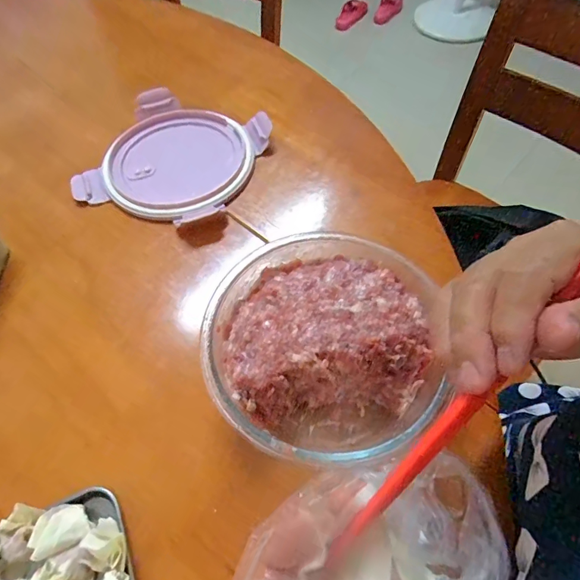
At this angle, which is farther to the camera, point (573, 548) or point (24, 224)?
point (24, 224)

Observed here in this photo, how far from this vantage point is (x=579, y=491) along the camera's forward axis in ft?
0.713

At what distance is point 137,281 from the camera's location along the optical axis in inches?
13.80

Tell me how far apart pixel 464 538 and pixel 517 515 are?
3.6cm

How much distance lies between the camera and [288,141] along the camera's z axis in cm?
45.6

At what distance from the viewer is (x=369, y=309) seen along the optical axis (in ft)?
0.933

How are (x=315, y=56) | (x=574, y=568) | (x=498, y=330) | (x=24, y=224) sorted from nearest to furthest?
(x=498, y=330), (x=574, y=568), (x=24, y=224), (x=315, y=56)

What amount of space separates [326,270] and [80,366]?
213 mm

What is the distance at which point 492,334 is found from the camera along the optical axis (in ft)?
0.588

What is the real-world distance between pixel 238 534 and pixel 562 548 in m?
0.189

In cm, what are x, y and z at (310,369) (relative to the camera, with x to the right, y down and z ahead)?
(1.4, 5.3, 26.8)

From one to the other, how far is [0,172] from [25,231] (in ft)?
0.327

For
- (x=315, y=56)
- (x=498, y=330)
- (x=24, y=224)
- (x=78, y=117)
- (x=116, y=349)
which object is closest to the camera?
(x=498, y=330)

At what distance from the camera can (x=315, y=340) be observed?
27.0 centimetres

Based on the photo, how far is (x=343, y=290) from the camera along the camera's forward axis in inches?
11.62

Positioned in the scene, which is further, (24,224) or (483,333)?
(24,224)

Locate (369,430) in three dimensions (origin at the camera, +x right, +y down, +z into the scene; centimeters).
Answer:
(5.7, 10.1, 28.7)

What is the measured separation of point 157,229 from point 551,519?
0.376m

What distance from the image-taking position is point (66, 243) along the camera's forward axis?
38.6cm

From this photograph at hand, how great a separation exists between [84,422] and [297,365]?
17.2 centimetres

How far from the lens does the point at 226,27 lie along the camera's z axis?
21.66 inches

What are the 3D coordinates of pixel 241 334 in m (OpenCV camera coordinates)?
(-0.034, 0.031, 0.281)

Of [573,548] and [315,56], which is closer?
[573,548]
